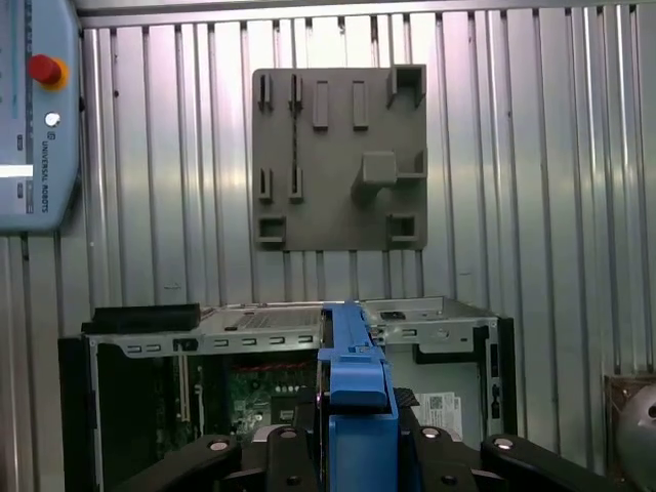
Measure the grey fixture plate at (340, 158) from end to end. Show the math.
Physical size ~ 21.6 cm
Endpoints: (339, 69), (339, 249)
Apparent size = 249 - 69 = 180 px
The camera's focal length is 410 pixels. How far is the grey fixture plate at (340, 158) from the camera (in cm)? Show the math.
Depth = focal length * physical size / apparent size = 410 * 21.6 / 180 = 49.2 cm
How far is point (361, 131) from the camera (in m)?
0.484
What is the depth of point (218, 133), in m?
0.495
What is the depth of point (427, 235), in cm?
49.1
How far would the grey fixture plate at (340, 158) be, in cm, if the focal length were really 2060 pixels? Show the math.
Depth = focal length * physical size / apparent size = 2060 * 21.6 / 180 = 247.2 cm
